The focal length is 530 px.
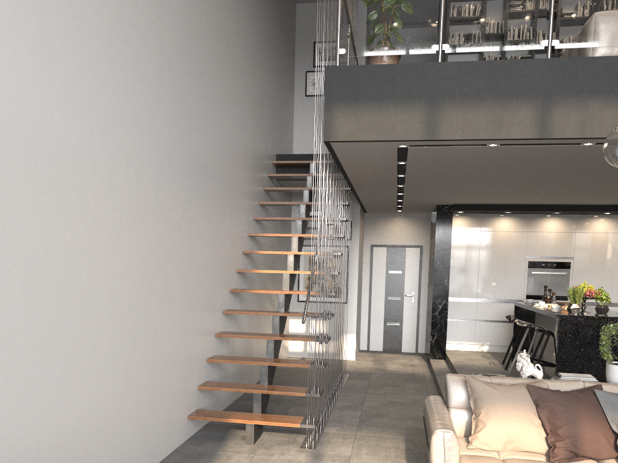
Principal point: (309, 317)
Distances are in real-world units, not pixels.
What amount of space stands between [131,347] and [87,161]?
129 centimetres

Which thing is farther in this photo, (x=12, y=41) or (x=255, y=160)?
(x=255, y=160)

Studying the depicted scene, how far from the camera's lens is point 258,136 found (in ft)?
22.4

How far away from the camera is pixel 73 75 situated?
295 cm

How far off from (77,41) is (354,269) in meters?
6.45

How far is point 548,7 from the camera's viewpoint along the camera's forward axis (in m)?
7.80

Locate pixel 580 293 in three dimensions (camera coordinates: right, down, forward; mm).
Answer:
(2967, -257, 5764)

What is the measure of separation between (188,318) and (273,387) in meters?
1.05

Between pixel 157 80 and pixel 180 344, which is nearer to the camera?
pixel 157 80

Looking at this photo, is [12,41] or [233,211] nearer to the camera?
[12,41]

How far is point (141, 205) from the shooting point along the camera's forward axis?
3.79m

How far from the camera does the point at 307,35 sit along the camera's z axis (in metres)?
8.81

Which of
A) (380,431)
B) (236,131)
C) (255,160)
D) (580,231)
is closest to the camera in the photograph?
(380,431)

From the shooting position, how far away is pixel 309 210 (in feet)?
23.6

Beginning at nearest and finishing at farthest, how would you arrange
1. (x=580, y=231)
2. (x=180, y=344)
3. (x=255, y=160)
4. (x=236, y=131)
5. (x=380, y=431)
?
(x=180, y=344) → (x=380, y=431) → (x=236, y=131) → (x=255, y=160) → (x=580, y=231)

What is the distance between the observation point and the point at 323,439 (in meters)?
4.94

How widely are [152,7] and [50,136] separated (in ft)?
5.53

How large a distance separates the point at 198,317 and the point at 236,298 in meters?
1.20

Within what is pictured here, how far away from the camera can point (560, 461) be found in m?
3.43

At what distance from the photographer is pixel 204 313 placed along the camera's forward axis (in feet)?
16.8

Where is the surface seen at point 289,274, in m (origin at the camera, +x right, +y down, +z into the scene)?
(-0.22, -0.50, 6.03)

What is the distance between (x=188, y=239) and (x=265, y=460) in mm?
2027

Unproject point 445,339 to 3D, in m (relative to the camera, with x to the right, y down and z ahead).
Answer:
(2.25, 0.37, 8.69)
